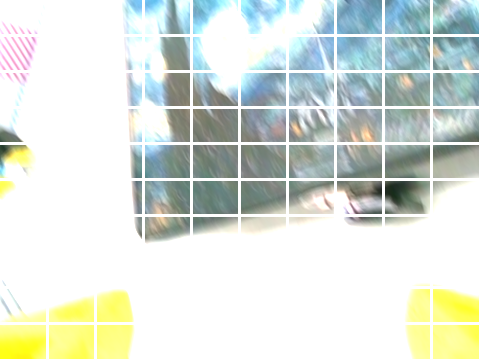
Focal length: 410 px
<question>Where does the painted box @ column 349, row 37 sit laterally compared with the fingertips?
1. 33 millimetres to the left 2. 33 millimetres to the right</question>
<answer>2</answer>
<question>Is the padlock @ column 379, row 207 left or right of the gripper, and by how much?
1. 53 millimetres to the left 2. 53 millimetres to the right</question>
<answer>2</answer>
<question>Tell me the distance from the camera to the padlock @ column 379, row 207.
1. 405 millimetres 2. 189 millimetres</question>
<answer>2</answer>
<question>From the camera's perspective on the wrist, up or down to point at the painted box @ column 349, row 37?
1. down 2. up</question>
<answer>2</answer>
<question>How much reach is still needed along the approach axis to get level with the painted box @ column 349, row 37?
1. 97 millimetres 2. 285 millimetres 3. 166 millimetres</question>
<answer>1</answer>
